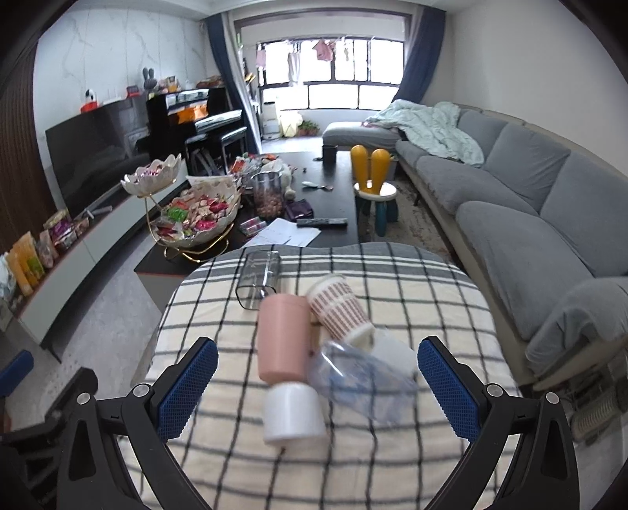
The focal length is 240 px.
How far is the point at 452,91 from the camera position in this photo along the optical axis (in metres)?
2.15

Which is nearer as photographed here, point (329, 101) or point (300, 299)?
point (300, 299)

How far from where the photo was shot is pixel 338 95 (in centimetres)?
362.1

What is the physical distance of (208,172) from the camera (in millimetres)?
2102

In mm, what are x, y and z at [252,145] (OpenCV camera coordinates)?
(-874, -1687, 2883)

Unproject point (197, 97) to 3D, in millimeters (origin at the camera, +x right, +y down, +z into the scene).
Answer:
(-1404, -2020, 2034)

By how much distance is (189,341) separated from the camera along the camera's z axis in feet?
1.11

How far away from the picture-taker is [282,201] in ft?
2.59

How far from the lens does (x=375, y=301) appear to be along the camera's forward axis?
394 millimetres

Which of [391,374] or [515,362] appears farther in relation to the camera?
[515,362]

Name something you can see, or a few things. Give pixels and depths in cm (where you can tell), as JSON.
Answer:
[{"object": "clear blue-printed plastic cup", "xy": [361, 372]}, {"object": "grey sofa", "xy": [529, 219]}, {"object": "dark coffee table", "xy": [337, 188], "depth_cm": 99.3}, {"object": "checked cloth", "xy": [235, 450], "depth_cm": 21.9}, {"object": "brown-patterned paper cup", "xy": [339, 306], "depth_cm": 31.7}, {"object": "white cup", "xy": [292, 413], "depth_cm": 20.9}]

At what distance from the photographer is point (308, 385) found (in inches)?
10.06

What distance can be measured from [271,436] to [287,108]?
4.85m

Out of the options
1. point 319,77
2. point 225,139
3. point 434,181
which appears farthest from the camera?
point 319,77

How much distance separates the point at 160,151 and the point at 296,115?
9.606ft

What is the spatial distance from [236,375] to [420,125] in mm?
2380

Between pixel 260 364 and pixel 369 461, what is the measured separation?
17.8 centimetres

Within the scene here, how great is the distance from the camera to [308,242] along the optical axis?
67.7 centimetres
